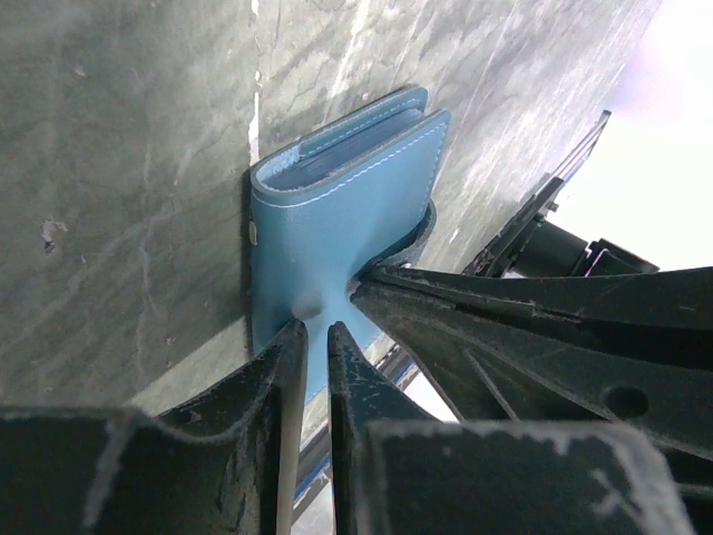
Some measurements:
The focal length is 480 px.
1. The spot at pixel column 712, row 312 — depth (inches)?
Roughly 4.8 inches.
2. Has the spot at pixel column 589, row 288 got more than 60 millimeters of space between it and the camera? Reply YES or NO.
YES.
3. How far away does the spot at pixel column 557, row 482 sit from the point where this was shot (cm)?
Roughly 3.2 centimeters.
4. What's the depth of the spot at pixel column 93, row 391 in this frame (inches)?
Roughly 4.3 inches.
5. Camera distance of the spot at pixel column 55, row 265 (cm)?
Roughly 8.3 centimeters.
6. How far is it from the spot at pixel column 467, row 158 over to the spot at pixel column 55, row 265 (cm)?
Roughly 20.7 centimeters.
